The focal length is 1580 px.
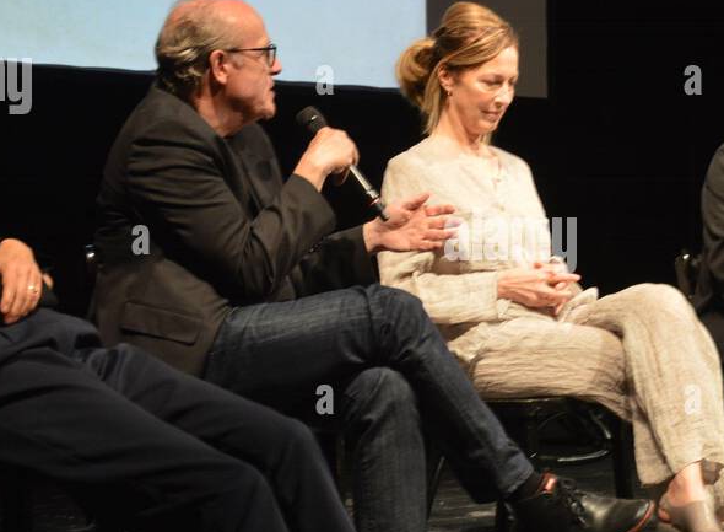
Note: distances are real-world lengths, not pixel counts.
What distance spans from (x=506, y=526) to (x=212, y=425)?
108cm

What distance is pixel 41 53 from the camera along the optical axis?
12.0ft

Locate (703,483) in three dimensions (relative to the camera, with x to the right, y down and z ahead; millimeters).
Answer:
(591, 377, 2695)

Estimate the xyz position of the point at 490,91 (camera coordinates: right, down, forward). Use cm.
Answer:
(24, -33, 296)

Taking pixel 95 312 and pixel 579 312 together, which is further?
pixel 579 312

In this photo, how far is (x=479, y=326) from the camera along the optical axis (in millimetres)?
2813

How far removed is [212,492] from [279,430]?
0.19 m

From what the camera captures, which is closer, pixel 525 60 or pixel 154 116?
pixel 154 116

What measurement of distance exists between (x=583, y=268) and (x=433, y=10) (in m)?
1.43

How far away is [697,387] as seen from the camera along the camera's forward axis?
2.70 metres

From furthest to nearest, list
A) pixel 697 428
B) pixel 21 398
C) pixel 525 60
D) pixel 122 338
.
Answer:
pixel 525 60 → pixel 697 428 → pixel 122 338 → pixel 21 398

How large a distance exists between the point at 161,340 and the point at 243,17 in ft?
1.69

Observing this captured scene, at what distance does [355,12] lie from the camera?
13.8 ft

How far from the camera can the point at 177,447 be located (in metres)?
1.79

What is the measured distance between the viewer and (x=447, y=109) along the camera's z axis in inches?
119

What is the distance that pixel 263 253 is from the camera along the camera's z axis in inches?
89.5

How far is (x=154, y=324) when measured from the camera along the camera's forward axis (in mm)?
2233

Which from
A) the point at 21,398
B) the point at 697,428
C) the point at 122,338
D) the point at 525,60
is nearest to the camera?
the point at 21,398

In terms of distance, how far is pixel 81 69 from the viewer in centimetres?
374

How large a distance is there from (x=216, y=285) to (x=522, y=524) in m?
0.58

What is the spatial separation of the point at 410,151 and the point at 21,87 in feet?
4.13

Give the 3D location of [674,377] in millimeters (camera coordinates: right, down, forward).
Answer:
(539, 193, 2700)

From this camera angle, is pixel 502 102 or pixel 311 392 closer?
pixel 311 392
